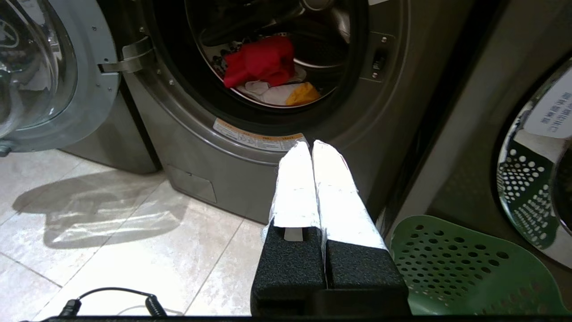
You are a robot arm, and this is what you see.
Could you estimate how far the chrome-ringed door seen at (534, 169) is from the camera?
Maybe 0.423m.
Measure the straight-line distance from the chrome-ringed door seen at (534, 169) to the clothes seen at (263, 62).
Looks like 0.560m.
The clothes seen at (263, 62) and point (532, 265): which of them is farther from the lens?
the clothes seen at (263, 62)
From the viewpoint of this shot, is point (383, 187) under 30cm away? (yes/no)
No
